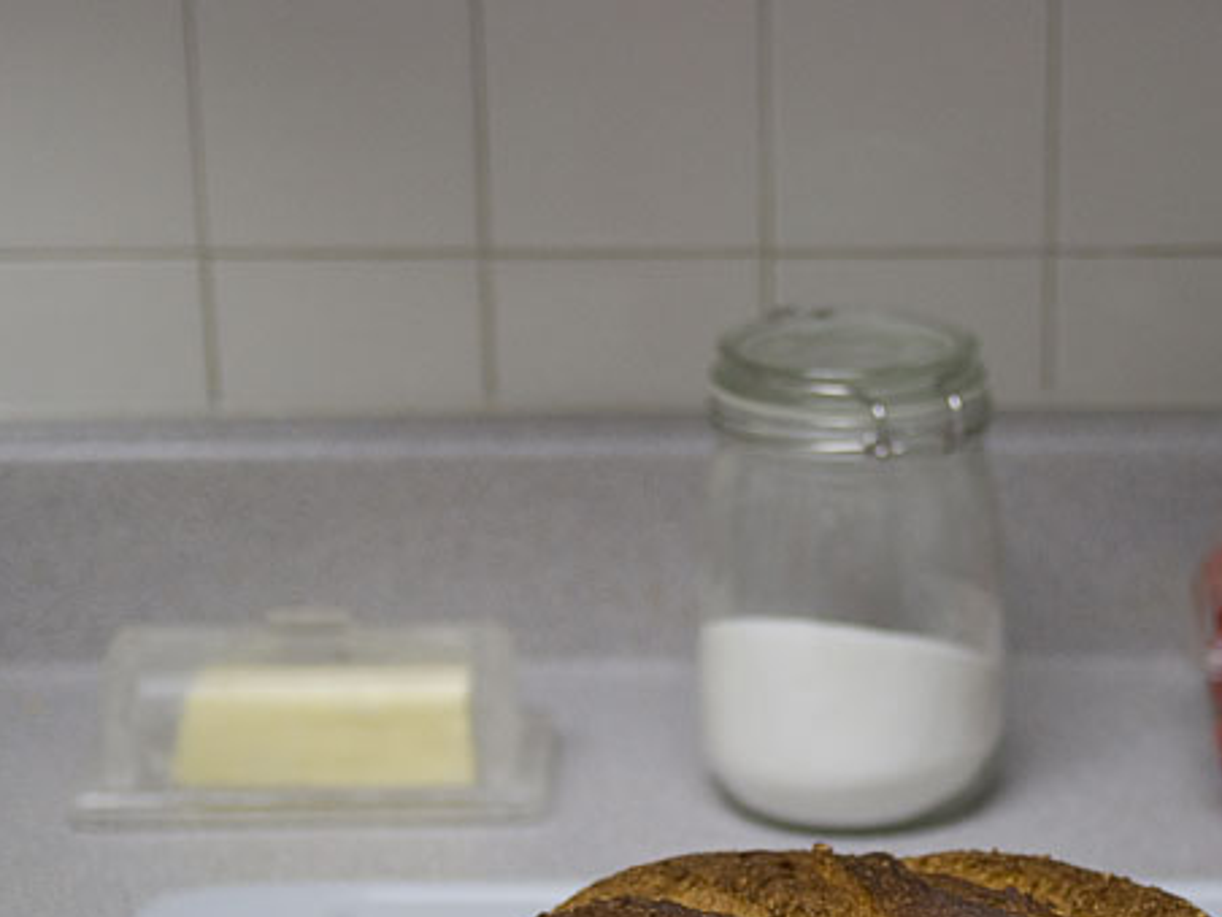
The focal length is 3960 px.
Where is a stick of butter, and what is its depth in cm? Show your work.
Location: (325, 726)
Opposite edges: (179, 731), (471, 723)
Span in the image = sqrt((471 - 179)^2 + (731 - 723)^2) = 292 px
True span: about 10.5 cm
Depth = focal length * true span / span in the image = 3960 * 10.5 / 292 = 142.4 cm
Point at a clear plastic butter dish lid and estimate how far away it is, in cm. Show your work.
Location: (314, 729)
Opposite edges: (104, 729), (547, 723)
Span in the image = sqrt((547 - 104)^2 + (729 - 723)^2) = 443 px
True span: about 16.0 cm
Depth = focal length * true span / span in the image = 3960 * 16.0 / 443 = 143.0 cm
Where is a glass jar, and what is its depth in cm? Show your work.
Location: (850, 569)
Opposite edges: (850, 315), (850, 823)
Span in the image = 823 - 315 = 508 px
True span: about 17.9 cm
Depth = focal length * true span / span in the image = 3960 * 17.9 / 508 = 139.5 cm
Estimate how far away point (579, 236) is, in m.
1.52
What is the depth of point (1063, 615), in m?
1.55
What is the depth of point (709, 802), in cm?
144.4
